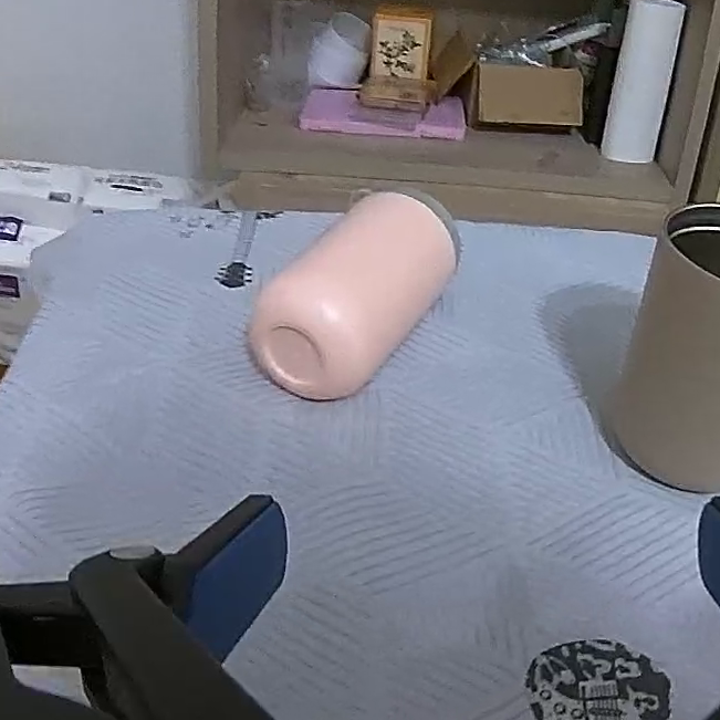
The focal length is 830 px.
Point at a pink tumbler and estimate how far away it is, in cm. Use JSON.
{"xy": [329, 320], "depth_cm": 33.2}
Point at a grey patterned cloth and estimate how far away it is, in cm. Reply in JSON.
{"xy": [482, 570], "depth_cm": 29.1}
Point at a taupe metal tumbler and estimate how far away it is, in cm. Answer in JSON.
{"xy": [691, 365], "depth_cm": 30.6}
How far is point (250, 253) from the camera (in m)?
0.453
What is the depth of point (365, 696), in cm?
24.0
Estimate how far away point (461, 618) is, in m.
0.272
